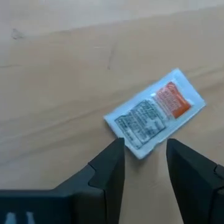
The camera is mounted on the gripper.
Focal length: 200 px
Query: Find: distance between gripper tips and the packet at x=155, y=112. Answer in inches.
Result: 1.0
